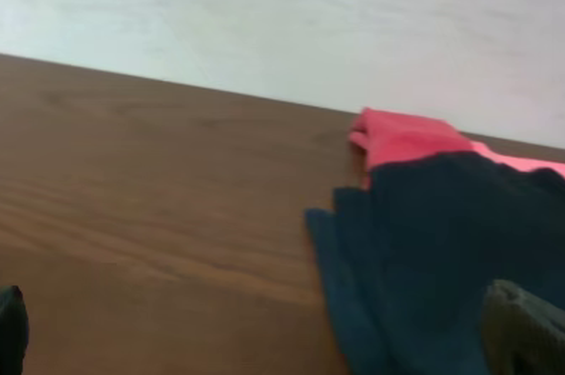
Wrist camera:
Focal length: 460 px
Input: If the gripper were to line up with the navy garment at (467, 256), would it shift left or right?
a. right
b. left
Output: a. right
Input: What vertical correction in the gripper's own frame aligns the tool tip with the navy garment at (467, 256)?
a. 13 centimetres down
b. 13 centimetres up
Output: a. 13 centimetres down
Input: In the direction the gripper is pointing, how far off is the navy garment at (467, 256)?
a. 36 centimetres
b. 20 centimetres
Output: b. 20 centimetres
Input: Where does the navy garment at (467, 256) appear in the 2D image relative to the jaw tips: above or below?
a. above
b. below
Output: a. above
